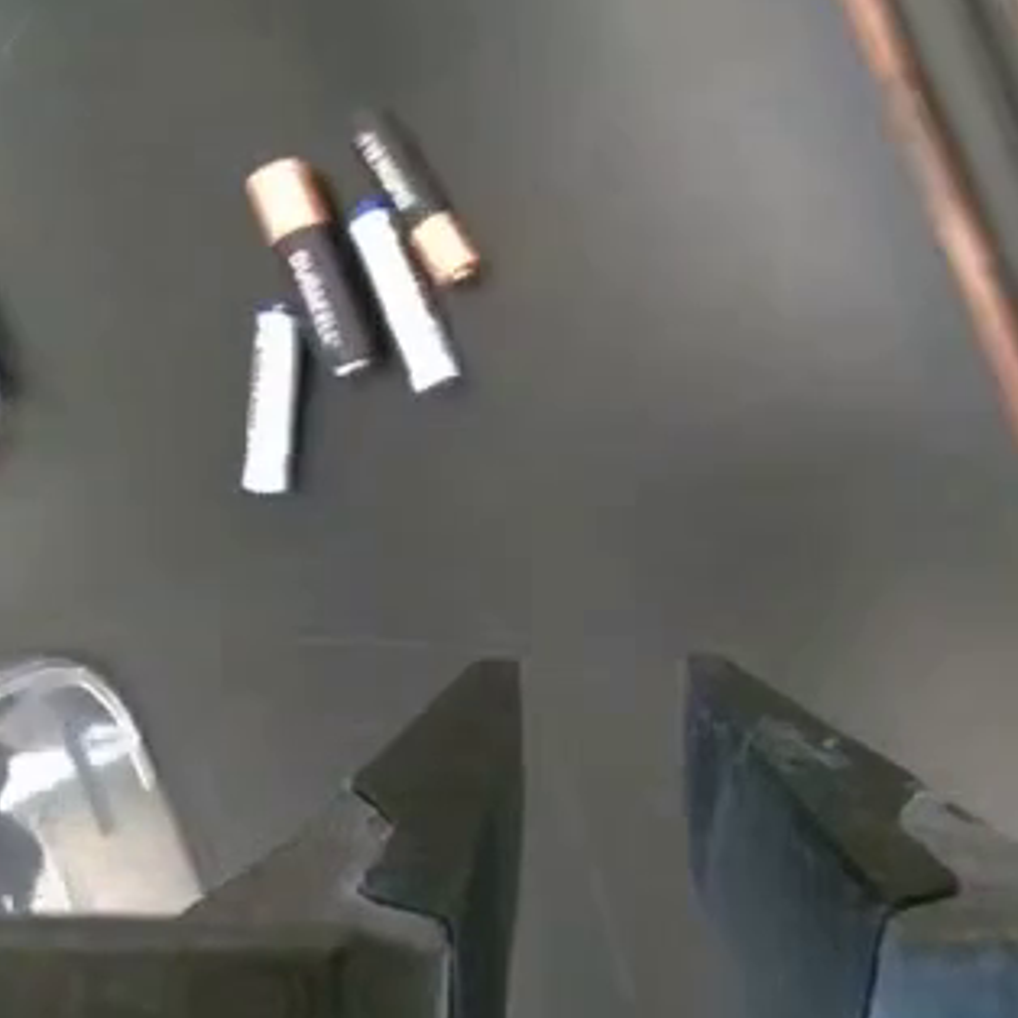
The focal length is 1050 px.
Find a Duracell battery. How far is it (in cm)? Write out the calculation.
Position in the image: (290, 205)
Opposite edges: (271, 163), (361, 367)
Span in the image = sqrt((361 - 271)^2 + (367 - 163)^2) = 223 px
Physical span ≈ 5.1 cm
Depth = focal length * physical span / span in the image = 1050 * 5.1 / 223 = 24.0 cm
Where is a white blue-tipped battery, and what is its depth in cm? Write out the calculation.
Position in the image: (410, 312)
Opposite edges: (364, 201), (440, 383)
Span in the image = sqrt((440 - 364)^2 + (383 - 201)^2) = 197 px
Physical span ≈ 4.5 cm
Depth = focal length * physical span / span in the image = 1050 * 4.5 / 197 = 24.0 cm
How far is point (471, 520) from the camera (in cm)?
24.3
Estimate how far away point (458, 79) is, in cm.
23.4
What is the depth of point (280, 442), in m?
0.247
